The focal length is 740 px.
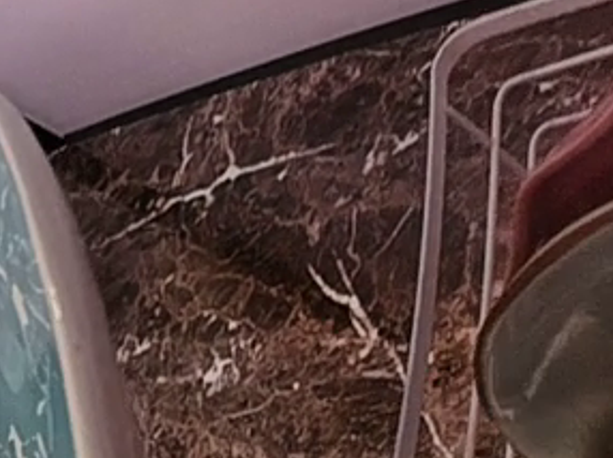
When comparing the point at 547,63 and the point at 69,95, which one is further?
the point at 69,95

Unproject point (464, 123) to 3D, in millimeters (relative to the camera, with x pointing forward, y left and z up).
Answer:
(425, -94, 62)

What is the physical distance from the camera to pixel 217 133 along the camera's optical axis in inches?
23.42

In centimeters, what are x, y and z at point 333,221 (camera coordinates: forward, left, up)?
(46.6, -1.7, 0.5)

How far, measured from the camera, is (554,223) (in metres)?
0.179

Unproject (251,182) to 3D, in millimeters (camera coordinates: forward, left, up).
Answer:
(538, 40, 34)

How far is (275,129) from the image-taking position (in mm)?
546

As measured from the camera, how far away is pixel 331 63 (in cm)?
53.3

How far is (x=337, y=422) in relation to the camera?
395 mm

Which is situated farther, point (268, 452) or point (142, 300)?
point (142, 300)

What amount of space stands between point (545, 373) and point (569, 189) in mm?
46

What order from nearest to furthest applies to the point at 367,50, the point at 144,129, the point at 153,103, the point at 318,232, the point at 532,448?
1. the point at 532,448
2. the point at 318,232
3. the point at 367,50
4. the point at 144,129
5. the point at 153,103

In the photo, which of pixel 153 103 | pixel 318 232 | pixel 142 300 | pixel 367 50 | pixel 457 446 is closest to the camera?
pixel 457 446

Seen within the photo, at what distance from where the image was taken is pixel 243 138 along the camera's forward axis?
56.7cm

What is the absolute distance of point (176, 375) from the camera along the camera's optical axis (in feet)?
1.640

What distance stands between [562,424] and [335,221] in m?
0.280

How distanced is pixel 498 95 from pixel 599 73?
0.193ft

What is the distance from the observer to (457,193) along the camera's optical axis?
0.410m

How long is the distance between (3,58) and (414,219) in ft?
1.646

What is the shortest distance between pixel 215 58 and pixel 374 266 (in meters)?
0.295

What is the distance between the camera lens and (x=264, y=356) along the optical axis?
1.485 feet

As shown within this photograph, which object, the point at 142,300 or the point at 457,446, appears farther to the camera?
the point at 142,300

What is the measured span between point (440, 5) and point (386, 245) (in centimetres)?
19.4
